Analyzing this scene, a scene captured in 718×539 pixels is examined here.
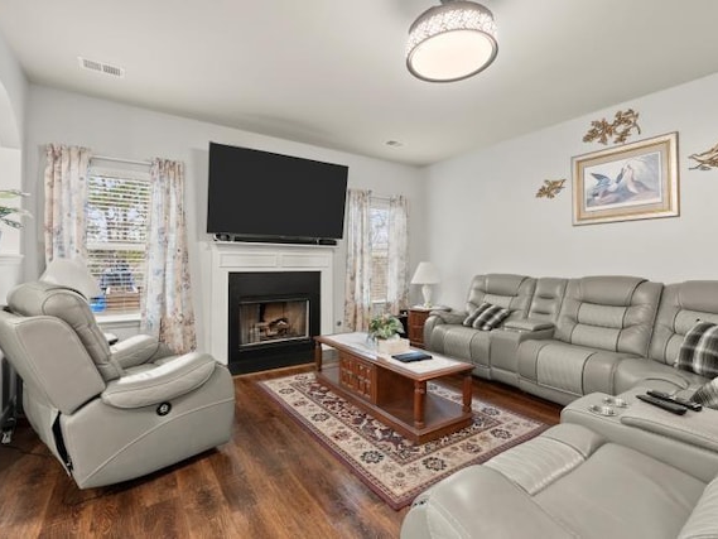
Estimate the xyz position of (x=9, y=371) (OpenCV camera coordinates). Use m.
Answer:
(-2.52, 0.74, 2.77)

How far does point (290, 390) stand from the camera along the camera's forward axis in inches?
137

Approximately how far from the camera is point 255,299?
4.31m

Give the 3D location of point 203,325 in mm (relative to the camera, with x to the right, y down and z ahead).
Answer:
(-1663, 597, 4059)

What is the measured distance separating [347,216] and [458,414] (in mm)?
3044

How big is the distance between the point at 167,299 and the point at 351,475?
104 inches

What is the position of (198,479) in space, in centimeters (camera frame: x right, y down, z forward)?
(-87, 114, 206)

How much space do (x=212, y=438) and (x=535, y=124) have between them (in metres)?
4.23

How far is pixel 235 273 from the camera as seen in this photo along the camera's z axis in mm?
4179

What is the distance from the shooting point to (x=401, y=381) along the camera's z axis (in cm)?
299

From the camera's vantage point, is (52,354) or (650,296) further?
(650,296)

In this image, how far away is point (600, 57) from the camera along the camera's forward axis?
2.72 meters

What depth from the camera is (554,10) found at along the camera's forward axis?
2.20 meters

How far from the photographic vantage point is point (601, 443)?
148 centimetres

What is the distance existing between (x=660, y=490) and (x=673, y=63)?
3185mm

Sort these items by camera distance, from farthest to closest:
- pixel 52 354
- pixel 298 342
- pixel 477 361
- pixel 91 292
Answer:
pixel 298 342, pixel 477 361, pixel 91 292, pixel 52 354

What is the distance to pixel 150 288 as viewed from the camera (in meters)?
3.71

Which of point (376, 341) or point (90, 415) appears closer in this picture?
point (90, 415)

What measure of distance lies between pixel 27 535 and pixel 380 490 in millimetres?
1558

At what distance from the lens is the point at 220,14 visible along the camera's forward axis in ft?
7.59

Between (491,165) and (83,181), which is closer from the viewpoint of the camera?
(83,181)

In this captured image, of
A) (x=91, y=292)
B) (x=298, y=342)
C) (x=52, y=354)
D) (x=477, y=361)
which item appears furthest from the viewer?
(x=298, y=342)

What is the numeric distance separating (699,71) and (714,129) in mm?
484
